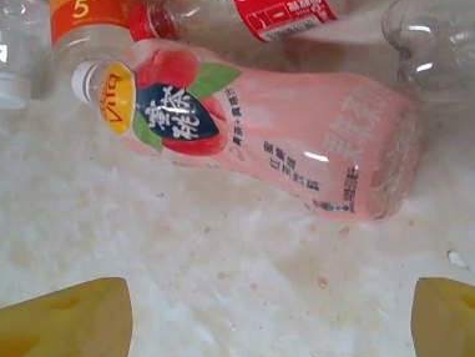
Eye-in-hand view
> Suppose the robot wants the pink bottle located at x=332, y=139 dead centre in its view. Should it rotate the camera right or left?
Right.
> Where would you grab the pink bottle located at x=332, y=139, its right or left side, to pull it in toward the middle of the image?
Left.
